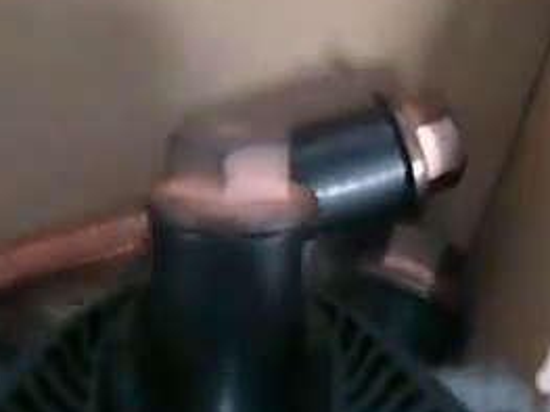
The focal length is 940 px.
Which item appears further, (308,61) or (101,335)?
(308,61)

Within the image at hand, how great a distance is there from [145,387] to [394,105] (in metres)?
0.06

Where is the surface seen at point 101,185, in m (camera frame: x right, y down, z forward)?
(-0.029, -0.003, 0.156)

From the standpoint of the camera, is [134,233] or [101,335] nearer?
[101,335]

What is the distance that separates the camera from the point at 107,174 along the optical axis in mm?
157

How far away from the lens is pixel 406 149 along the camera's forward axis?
0.14 metres

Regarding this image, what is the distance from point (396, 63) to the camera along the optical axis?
16.5 centimetres

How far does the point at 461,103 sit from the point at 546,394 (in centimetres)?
6.6

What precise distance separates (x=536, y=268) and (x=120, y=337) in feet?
0.19

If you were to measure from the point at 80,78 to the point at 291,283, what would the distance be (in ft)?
0.23

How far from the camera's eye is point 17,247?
0.484ft

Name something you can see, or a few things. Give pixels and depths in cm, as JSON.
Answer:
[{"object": "copper bolt", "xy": [235, 176], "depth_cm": 10.4}, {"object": "black sleeve", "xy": [226, 358], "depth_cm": 10.7}]

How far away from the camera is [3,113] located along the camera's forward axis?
156 millimetres

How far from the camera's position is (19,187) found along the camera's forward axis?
0.509 feet

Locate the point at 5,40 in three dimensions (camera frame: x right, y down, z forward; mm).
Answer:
(-46, -28, 158)

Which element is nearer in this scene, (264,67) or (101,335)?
(101,335)

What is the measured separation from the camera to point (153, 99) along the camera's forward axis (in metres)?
0.16

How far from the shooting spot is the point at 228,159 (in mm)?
104
